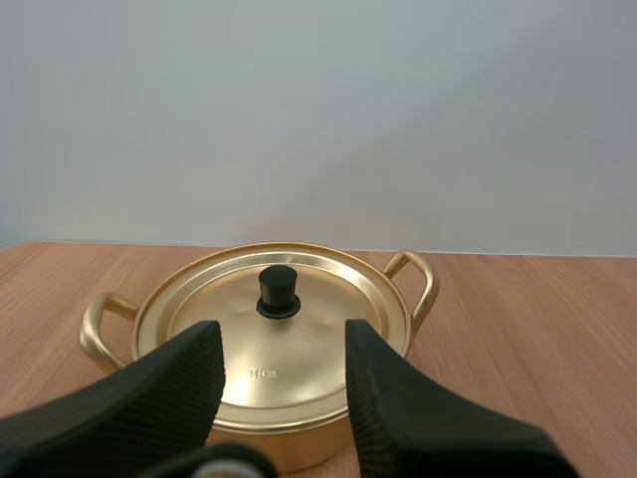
[INFO] width of the small black knob at [278, 291]: 2.1cm.
[INFO] length estimate for the small black knob at [278, 291]: 3.2cm.
